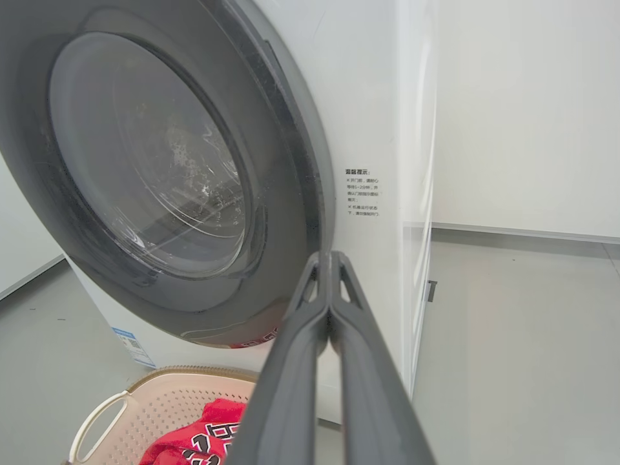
Query: Estimate how far pixel (458, 92) lies from pixel (579, 388) in the physical scene. Answer in a sentence.
Result: The estimated distance from pixel (458, 92) to pixel (579, 388) is 26.9 in.
Query: how far away is pixel (92, 328) from pixel (281, 51)
Answer in a sentence.
Result: Pixel (281, 51) and pixel (92, 328) are 40.7 in apart.
Query: the camera and pixel (276, 143) more than 23 in apart? (Y/N)
Result: N.
Query: Which is farther from the spot the photo was taken from, pixel (281, 51) or pixel (92, 328)? Answer in a sentence.
Result: Comparing pixel (92, 328) and pixel (281, 51), the more distant object is pixel (92, 328).
